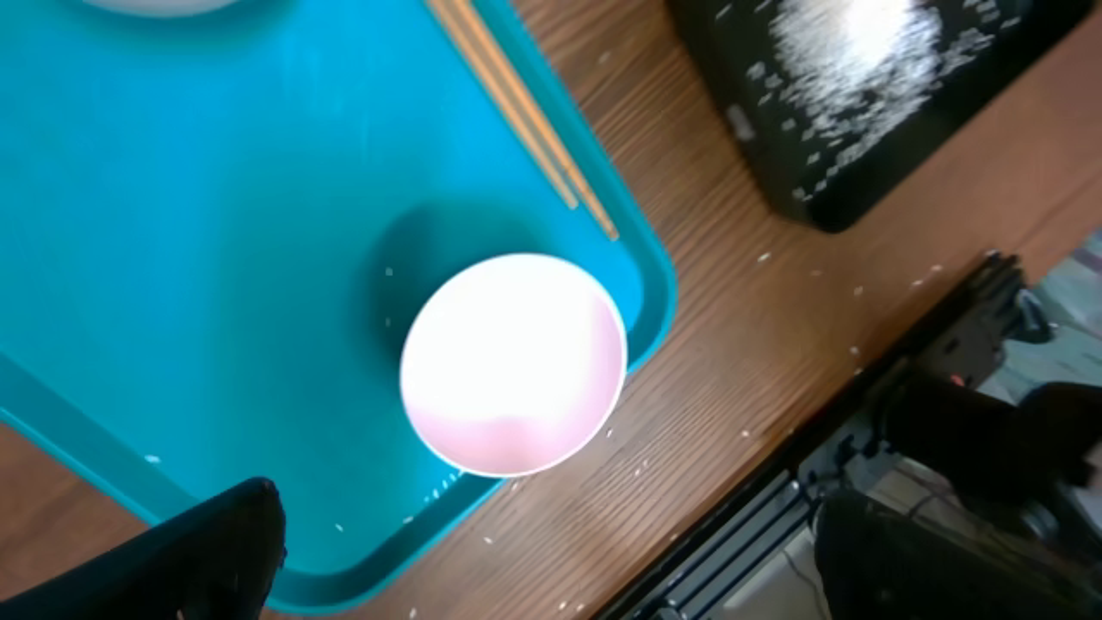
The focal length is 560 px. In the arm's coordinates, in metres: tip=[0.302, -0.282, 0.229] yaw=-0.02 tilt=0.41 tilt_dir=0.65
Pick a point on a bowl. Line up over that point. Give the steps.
Bowl: pixel (513, 352)
Spot straight below the gripper: (417, 291)
Offset right in the image ≈ 0.049 m
Offset up in the image ≈ -0.033 m
Image right, in the arm's axes = (cos(yaw), sin(yaw)) = (cos(-0.02), sin(-0.02)) = (1.000, -0.020)
Image up, in the arm's axes = (-sin(yaw), cos(yaw)) = (0.020, 1.000)
Move = offset right × image right + offset up × image up = 0.049 × (1.000, -0.020) + (-0.033) × (0.020, 1.000) = (0.048, -0.034) m
Target = tip + move = (0.302, -0.282) + (0.048, -0.034) = (0.350, -0.316) m
Distance to move = √(0.048² + (-0.034)²) = 0.059 m
Lined up before moving (within 0.02 m)? 0.059 ≥ 0.02, so no
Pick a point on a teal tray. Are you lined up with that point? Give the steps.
Teal tray: pixel (262, 152)
Spot straight below the gripper: (417, 291)
Offset right in the image ≈ -0.070 m
Offset up in the image ≈ 0.072 m
Image right, in the arm's axes = (cos(yaw), sin(yaw)) = (cos(-0.02), sin(-0.02)) = (1.000, -0.020)
Image up, in the arm's axes = (-sin(yaw), cos(yaw)) = (0.020, 1.000)
Move = offset right × image right + offset up × image up = -0.070 × (1.000, -0.020) + 0.072 × (0.020, 1.000) = (-0.069, 0.073) m
Target = tip + move = (0.302, -0.282) + (-0.069, 0.073) = (0.233, -0.209) m
Distance to move = √((-0.069)² + 0.073²) = 0.100 m
Lined up (within 0.02 m)? 0.100 ≥ 0.02, so no
